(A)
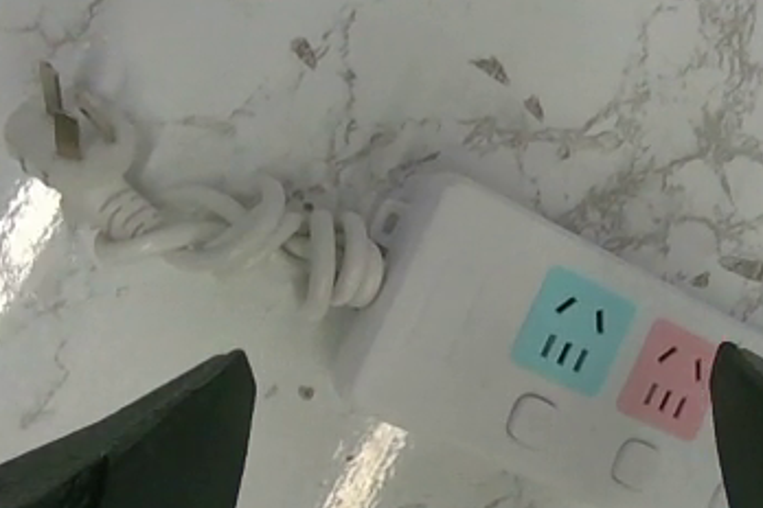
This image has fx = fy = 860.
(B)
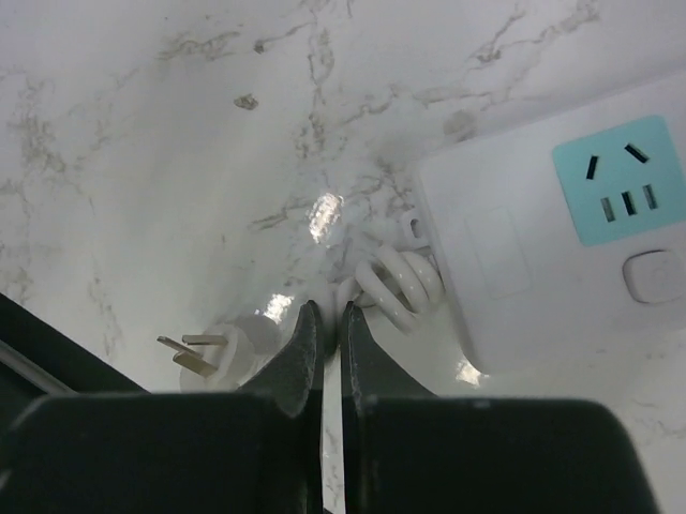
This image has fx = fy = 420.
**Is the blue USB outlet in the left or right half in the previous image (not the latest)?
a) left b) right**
b

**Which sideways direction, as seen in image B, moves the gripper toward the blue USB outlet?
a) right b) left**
a

